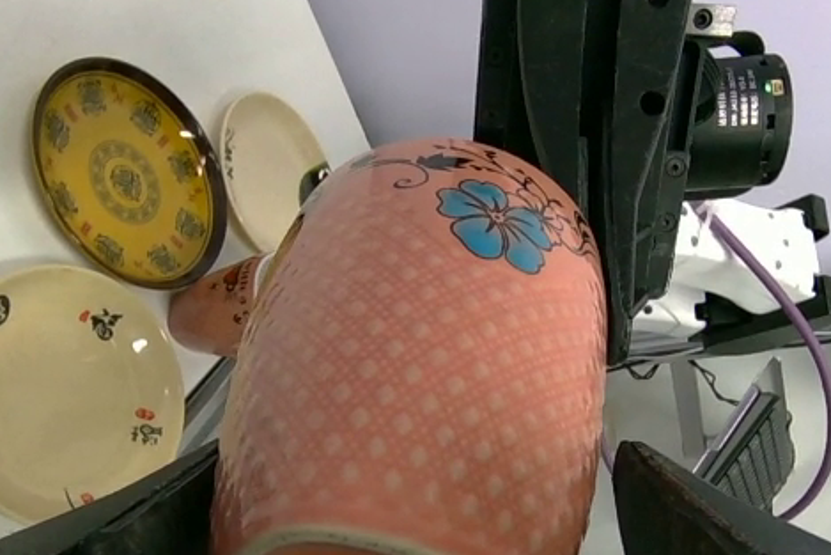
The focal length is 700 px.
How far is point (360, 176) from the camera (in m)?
0.14
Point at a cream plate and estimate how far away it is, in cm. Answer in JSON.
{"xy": [57, 382], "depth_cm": 39.7}
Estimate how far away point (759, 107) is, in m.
0.28
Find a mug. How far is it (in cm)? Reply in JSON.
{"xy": [411, 433], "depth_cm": 9.7}
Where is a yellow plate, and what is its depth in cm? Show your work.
Position in the image: (128, 167)
Opposite edges: (42, 86), (215, 259)
Size in pixels = √((215 − 42)² + (259 − 86)²) = 245 px
Real size ≈ 15.0 cm
Depth = focal length × real size ÷ size in pixels = 700 × 15.0 ÷ 245 = 42.9 cm
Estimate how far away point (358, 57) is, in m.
0.77
